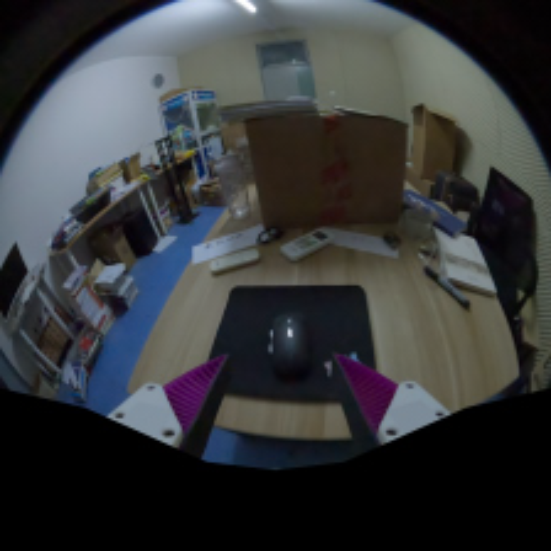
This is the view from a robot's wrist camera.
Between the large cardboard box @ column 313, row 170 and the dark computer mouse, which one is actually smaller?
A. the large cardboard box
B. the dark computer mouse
B.
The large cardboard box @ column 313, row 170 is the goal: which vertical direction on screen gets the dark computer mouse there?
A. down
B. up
B.
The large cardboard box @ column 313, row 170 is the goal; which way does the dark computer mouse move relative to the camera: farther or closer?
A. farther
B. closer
A.
